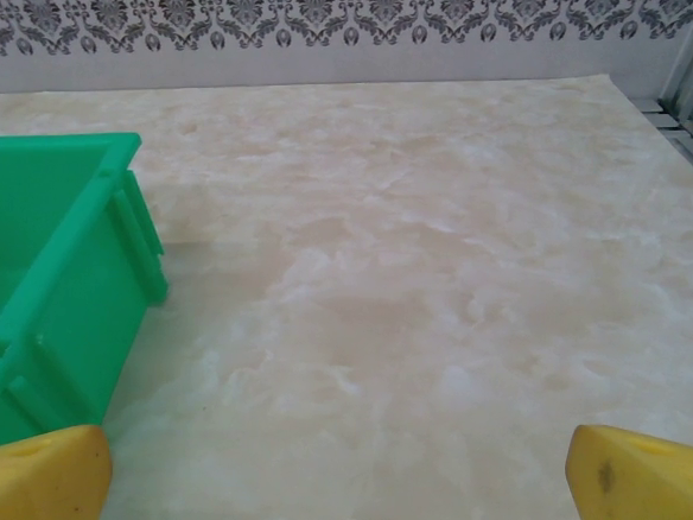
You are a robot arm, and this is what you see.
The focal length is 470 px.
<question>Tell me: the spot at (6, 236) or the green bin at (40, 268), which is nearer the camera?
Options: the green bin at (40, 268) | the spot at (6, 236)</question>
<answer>the green bin at (40, 268)</answer>
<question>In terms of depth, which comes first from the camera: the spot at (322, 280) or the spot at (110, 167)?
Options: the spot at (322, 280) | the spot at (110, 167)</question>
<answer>the spot at (110, 167)</answer>
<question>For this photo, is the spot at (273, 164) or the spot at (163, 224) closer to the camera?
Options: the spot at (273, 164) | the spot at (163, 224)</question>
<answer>the spot at (163, 224)</answer>
